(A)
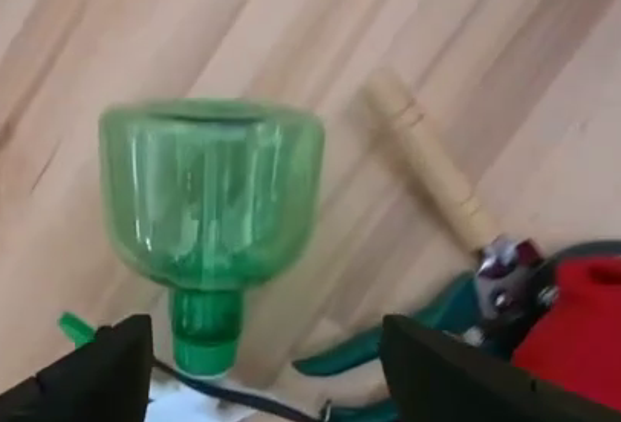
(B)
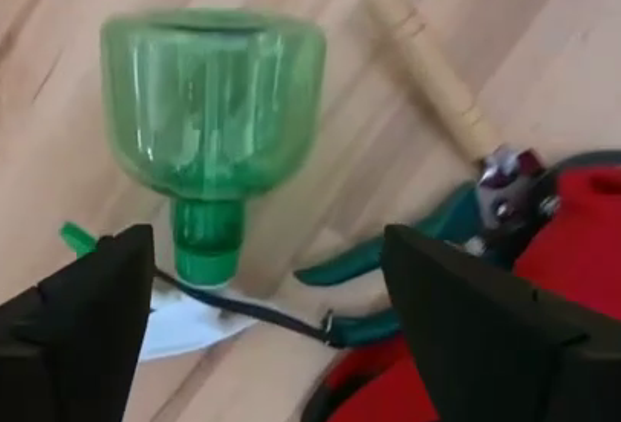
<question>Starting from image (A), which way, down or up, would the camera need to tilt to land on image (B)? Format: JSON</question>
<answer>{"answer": "down"}</answer>
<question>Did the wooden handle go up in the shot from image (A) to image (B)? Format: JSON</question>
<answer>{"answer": "yes"}</answer>
